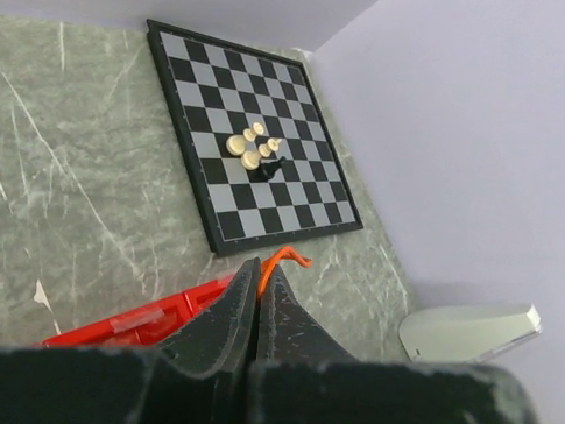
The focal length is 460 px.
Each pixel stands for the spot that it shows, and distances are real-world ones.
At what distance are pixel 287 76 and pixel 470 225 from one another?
406mm

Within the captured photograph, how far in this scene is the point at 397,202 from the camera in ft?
2.828

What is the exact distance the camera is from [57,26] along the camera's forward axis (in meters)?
0.504

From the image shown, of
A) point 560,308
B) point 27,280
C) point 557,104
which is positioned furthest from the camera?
point 560,308

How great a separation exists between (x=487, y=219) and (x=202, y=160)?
50.2 cm

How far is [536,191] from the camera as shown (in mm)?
719

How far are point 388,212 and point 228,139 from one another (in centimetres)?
40.5

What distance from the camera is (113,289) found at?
1.435 ft

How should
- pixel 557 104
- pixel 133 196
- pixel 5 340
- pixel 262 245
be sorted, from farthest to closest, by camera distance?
pixel 557 104
pixel 262 245
pixel 133 196
pixel 5 340

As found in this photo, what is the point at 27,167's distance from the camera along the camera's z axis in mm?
423

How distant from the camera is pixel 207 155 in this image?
1.849ft

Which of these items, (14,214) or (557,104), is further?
(557,104)

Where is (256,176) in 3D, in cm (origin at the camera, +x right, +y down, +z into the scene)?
(-3.4, -4.7, 61.2)

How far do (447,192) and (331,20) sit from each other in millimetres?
368

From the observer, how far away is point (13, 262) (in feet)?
1.261

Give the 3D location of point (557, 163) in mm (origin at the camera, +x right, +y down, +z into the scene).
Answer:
(422, -74, 694)

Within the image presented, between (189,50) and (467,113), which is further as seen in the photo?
(467,113)

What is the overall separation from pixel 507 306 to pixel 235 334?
0.692 m

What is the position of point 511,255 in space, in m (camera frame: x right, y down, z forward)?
(0.385, 0.073, 0.760)

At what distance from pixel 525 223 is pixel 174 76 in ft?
1.929

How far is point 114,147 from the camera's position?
1.634 ft

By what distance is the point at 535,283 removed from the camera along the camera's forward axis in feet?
2.451

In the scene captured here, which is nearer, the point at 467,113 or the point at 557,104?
the point at 557,104
